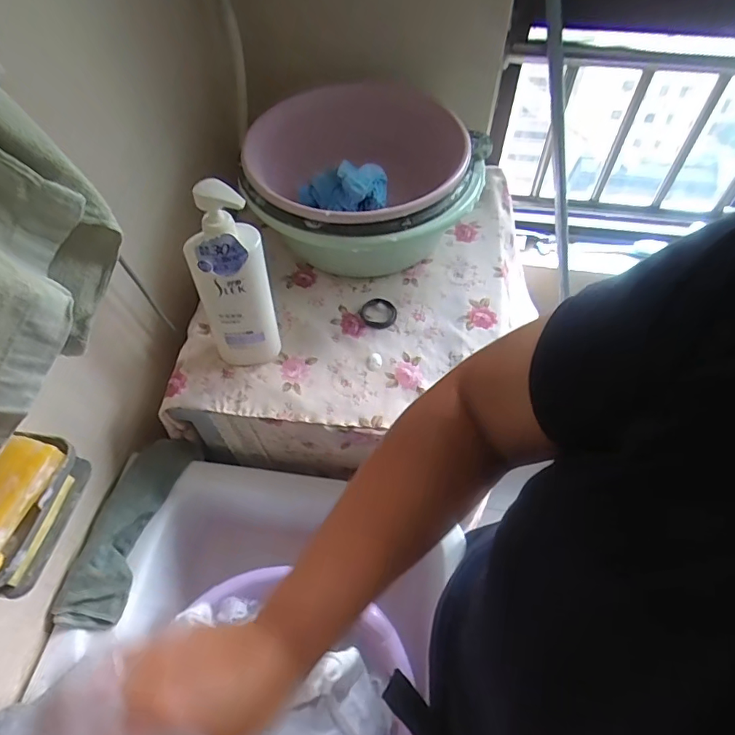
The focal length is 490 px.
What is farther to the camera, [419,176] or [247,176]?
[419,176]

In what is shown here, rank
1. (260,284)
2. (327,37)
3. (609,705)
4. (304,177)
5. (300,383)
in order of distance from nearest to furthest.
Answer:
1. (609,705)
2. (260,284)
3. (300,383)
4. (327,37)
5. (304,177)

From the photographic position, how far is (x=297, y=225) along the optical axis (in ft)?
2.234

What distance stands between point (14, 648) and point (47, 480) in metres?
0.268

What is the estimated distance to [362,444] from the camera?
26.10 inches

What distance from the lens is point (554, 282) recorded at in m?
1.248

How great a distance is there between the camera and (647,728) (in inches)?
9.93

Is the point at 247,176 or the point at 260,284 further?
the point at 247,176

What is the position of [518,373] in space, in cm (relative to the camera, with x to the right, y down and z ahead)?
(9.4, 0.4, 30.2)

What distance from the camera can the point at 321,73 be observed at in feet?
3.488

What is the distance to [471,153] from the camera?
2.535ft

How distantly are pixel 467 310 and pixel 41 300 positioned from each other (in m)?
0.568

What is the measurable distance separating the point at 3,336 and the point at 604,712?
442mm

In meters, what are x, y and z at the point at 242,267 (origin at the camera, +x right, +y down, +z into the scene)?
(-0.143, -0.115, 0.560)

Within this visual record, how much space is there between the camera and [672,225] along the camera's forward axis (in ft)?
3.807

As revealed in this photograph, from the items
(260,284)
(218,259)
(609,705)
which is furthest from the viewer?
(260,284)

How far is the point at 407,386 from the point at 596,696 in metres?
0.448

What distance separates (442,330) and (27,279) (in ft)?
1.739

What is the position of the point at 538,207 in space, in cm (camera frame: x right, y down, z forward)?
(40.8, -38.0, 116.0)

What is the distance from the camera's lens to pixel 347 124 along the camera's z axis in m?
0.923

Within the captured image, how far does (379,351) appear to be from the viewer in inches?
28.22

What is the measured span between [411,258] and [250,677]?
0.659 meters

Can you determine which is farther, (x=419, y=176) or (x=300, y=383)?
(x=419, y=176)
